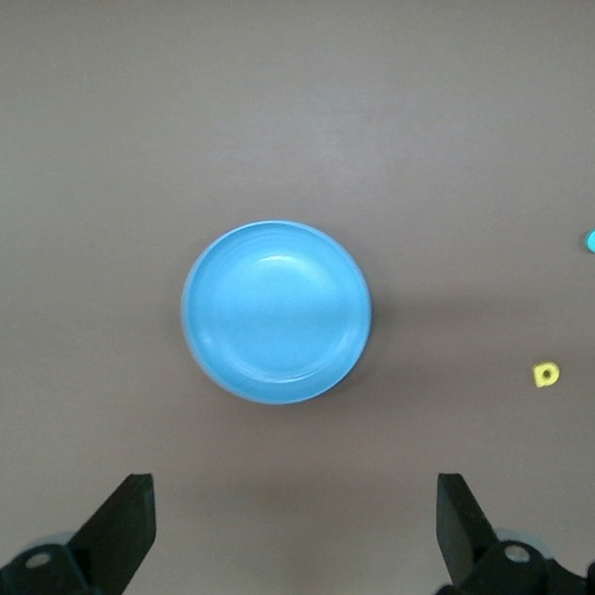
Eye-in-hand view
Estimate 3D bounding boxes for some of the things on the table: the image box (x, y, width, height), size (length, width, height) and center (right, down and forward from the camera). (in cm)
blue plate: [181, 221, 190, 183], [19.3, 19.3, 2.3], [-2.3, 1.7, 52.3] cm

